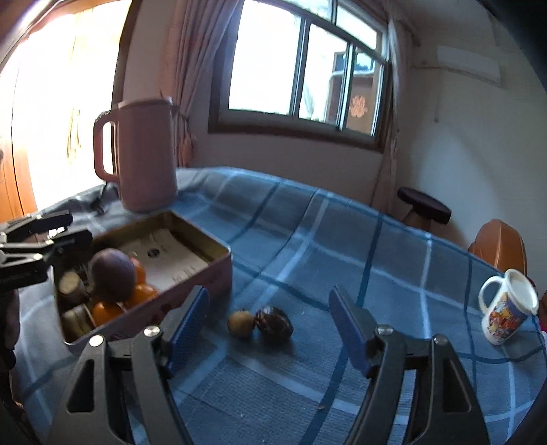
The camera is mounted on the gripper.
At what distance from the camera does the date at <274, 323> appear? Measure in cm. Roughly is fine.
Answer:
17cm
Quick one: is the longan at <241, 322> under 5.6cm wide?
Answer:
Yes
